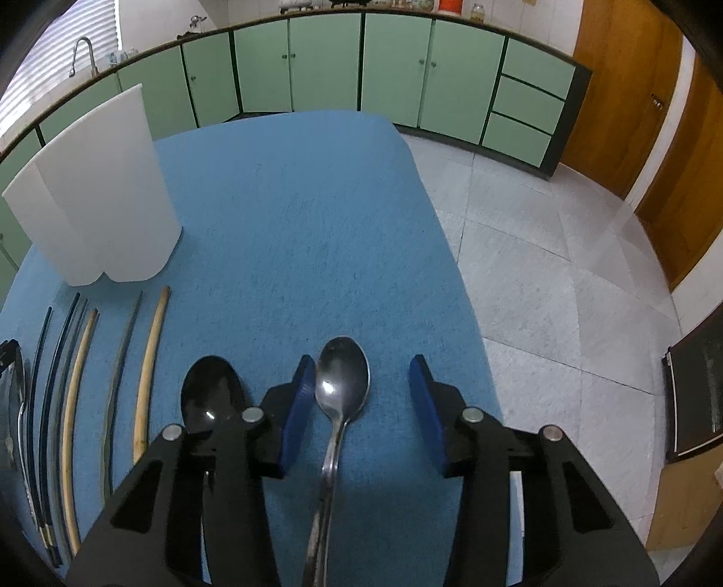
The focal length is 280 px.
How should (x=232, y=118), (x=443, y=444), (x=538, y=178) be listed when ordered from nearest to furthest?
(x=443, y=444) → (x=538, y=178) → (x=232, y=118)

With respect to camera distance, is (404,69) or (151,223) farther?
(404,69)

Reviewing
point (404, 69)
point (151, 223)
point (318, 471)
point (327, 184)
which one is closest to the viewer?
point (318, 471)

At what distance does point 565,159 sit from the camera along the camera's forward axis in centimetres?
149.0

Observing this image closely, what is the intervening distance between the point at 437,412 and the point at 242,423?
6.2cm

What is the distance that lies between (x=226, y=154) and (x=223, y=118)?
6.012 ft

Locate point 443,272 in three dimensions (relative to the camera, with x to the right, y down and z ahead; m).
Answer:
(0.047, -0.014, 0.161)

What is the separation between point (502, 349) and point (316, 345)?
2.321 feet

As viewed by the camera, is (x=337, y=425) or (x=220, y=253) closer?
(x=337, y=425)

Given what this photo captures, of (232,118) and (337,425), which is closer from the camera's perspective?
(337,425)

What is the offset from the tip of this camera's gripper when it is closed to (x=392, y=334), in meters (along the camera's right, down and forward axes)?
(0.013, -0.018, 0.008)

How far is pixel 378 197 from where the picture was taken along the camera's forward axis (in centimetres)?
19.9

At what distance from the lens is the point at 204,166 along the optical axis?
23.1cm

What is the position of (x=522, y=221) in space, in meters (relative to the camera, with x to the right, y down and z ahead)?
(0.677, -0.321, 1.019)

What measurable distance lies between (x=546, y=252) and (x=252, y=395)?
114.5 centimetres

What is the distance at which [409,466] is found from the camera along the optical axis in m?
0.102

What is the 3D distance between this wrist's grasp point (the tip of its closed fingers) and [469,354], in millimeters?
53

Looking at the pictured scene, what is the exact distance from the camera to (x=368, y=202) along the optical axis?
0.195 metres

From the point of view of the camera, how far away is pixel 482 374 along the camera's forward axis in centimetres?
12.6

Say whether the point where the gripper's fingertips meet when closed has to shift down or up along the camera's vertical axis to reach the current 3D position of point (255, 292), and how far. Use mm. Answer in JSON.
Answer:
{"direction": "up", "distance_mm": 39}

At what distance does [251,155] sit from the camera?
0.238 m

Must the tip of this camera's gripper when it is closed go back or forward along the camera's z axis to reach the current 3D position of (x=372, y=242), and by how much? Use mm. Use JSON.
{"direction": "forward", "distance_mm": 43}

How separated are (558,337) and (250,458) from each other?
3.045 ft

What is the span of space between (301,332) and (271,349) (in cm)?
1.7

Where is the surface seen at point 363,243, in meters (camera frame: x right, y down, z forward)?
(0.000, -0.033, 0.171)

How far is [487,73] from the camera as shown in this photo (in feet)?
3.088

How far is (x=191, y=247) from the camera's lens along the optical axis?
0.165m
